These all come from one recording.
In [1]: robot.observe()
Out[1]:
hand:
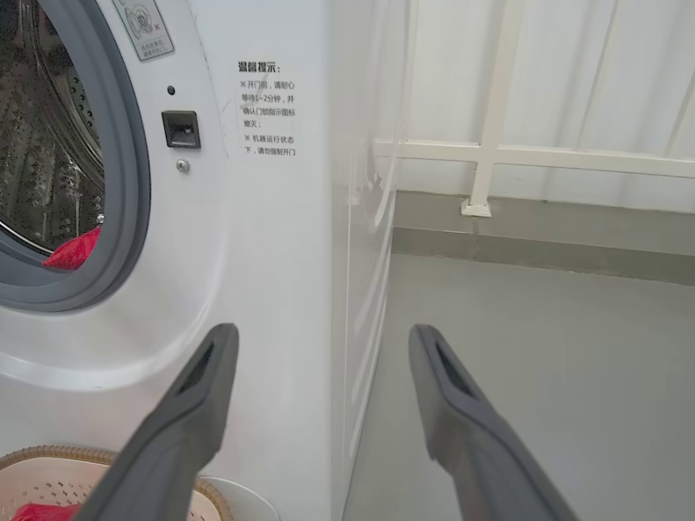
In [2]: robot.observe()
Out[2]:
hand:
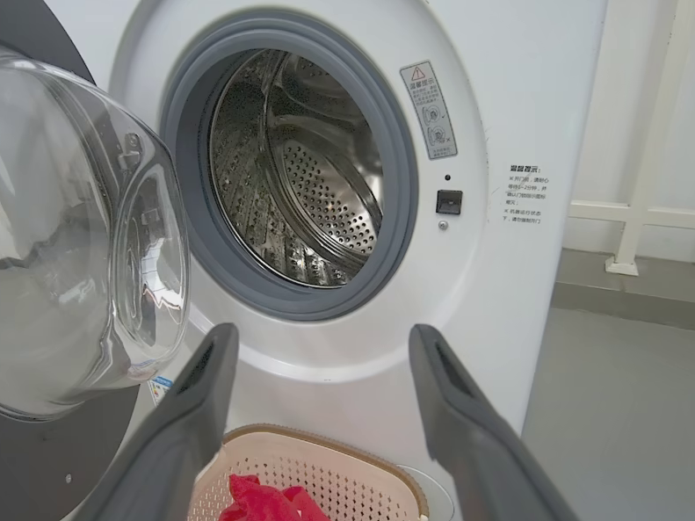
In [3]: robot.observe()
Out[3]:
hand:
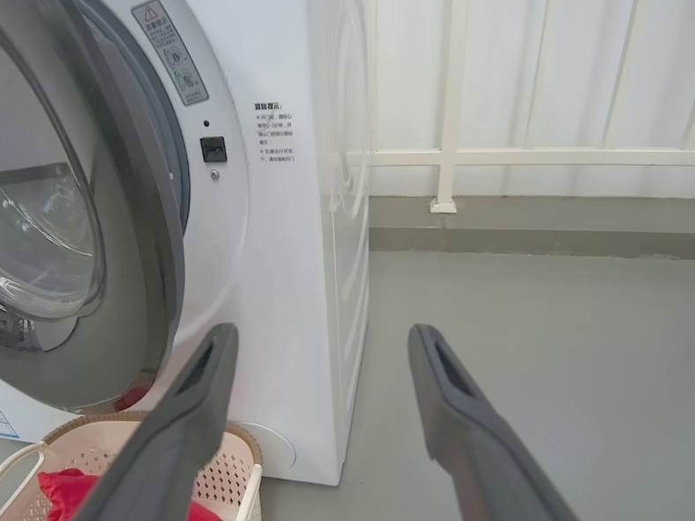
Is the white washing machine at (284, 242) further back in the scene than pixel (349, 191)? no
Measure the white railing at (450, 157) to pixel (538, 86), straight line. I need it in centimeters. 24.7cm
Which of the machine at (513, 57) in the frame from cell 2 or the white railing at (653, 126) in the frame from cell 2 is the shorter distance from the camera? the machine
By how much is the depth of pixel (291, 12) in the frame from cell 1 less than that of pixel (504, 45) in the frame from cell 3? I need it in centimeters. 82.8cm
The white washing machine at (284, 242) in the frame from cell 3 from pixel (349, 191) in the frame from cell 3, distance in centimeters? 14.8cm
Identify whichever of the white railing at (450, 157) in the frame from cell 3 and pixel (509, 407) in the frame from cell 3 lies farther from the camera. the white railing at (450, 157) in the frame from cell 3
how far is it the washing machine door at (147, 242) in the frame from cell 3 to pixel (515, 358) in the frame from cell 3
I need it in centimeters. 67.5cm
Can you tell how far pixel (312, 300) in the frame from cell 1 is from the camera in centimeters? 26.0cm
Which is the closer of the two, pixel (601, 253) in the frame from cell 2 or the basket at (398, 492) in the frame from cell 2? the basket at (398, 492) in the frame from cell 2
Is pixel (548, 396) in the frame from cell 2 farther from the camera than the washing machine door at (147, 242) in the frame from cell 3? yes
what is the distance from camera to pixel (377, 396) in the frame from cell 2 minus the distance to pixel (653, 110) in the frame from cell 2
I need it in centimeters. -42.6cm
